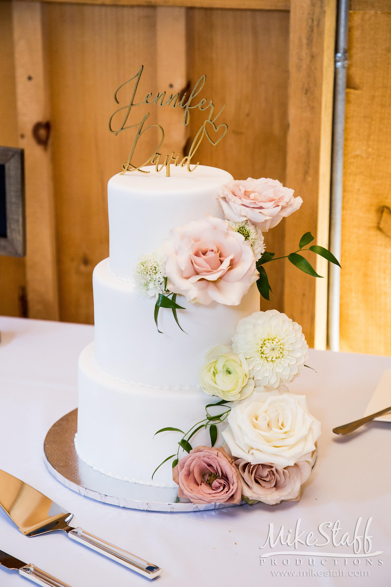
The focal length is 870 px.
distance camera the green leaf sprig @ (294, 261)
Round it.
Depth: 103 centimeters.
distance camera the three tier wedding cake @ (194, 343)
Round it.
Depth: 102 centimeters.
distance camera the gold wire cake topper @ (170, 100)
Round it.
Depth: 109 centimeters.
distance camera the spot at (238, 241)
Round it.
Depth: 97 centimeters.
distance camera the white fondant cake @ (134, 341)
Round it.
Depth: 104 centimeters.
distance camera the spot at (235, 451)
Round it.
Depth: 98 centimeters.
